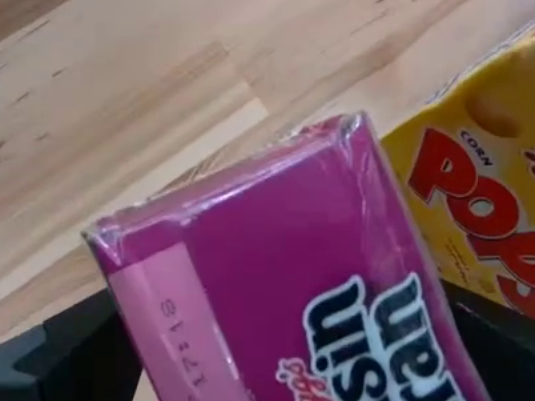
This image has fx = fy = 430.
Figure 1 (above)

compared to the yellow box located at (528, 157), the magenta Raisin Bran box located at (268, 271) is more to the left in this shot.
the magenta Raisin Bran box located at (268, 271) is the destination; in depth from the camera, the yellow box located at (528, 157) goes closer
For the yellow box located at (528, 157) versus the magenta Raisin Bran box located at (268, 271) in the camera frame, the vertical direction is up.
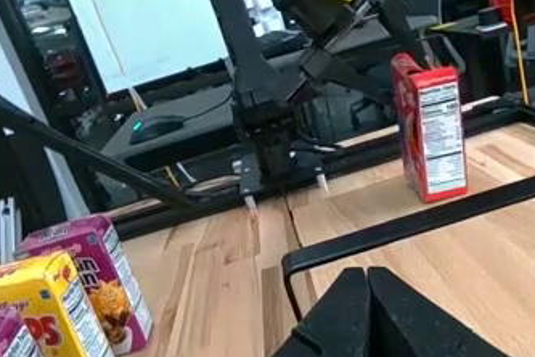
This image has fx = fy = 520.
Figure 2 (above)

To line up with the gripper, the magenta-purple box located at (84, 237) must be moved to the right in this image.
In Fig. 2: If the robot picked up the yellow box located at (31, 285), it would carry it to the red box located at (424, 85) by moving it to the right in the frame.
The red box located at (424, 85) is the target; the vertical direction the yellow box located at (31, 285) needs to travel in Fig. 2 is up.
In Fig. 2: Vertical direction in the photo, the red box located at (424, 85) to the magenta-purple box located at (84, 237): down.
